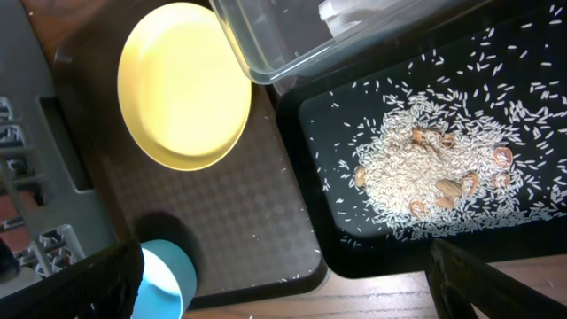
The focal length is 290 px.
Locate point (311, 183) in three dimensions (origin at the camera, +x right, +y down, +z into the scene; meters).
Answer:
(0.032, 0.027, 0.306)

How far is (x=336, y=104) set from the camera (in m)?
0.284

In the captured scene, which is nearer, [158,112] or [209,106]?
[209,106]

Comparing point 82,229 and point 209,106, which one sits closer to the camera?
point 209,106

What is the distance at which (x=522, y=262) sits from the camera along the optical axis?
25.2 cm

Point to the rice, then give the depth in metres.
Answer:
(425,168), 0.262 metres

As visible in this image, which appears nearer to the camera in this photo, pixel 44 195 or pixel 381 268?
pixel 381 268

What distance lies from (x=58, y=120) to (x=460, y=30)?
50.7 centimetres

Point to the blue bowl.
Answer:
[164, 279]

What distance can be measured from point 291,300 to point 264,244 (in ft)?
0.255

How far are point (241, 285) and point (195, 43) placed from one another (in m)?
0.299

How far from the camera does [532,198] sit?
0.239 metres

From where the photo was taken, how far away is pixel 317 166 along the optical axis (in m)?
0.302

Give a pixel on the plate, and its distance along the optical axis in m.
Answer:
(187, 84), 0.340 m

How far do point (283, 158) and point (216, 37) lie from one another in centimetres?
14.9

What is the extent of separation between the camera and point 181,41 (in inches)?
13.01

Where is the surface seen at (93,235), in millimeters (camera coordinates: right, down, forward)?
(-264, 108, 402)

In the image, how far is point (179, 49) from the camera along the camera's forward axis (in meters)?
0.334

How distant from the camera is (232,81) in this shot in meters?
0.316

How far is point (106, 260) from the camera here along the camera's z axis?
8.3cm
